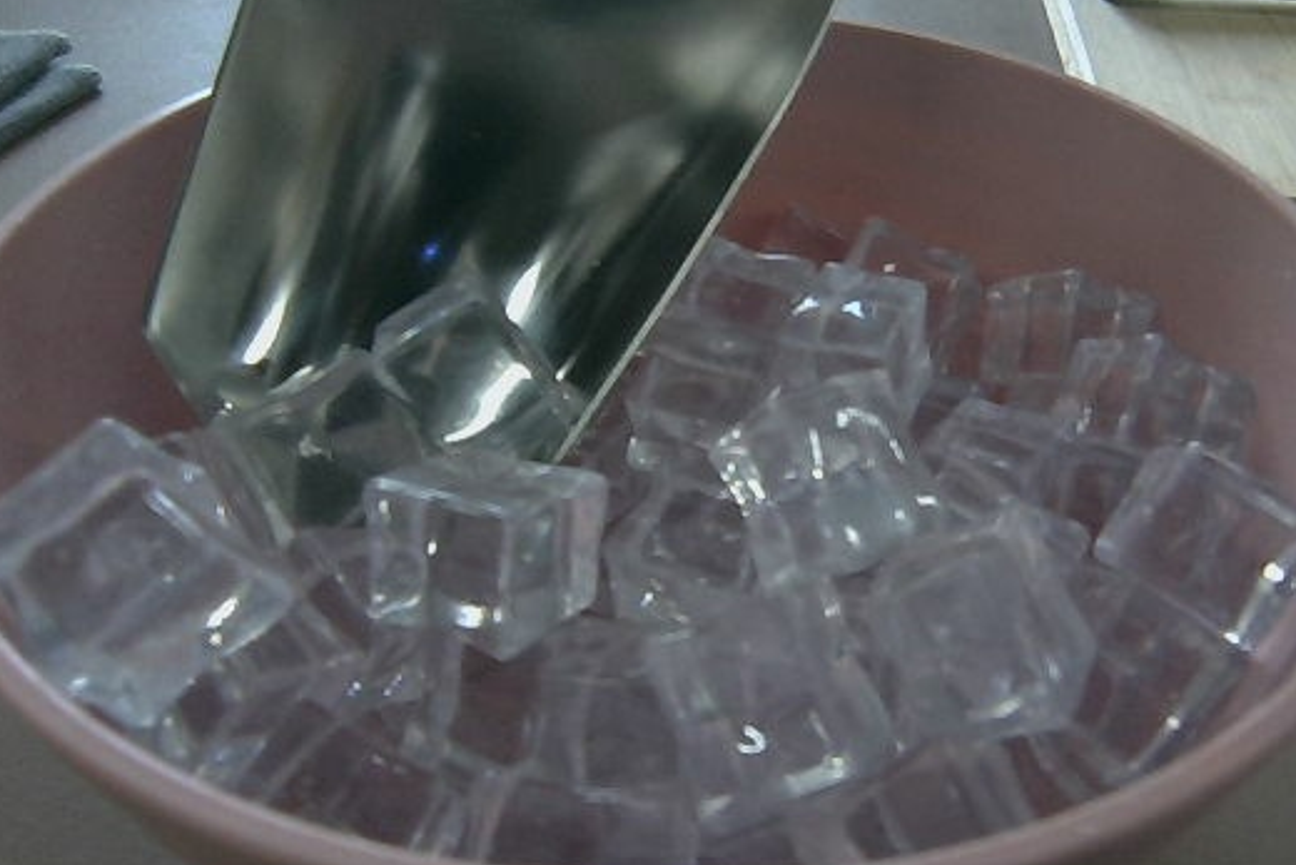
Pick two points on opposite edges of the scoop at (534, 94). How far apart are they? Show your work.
Physical span: about 9.8 cm
Endpoints: (213, 94), (791, 94)
Apparent span = 791 - 213 = 578 px
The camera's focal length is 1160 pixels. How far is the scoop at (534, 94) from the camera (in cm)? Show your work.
Distance from the camera = focal length * physical span / apparent span = 1160 * 9.8 / 578 = 19.7 cm
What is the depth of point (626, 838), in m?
0.141
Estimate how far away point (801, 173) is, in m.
0.257
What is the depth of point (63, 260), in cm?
17.6
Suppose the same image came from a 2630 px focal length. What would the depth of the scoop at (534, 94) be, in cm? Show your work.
Distance from the camera = focal length * physical span / apparent span = 2630 * 9.8 / 578 = 44.6 cm
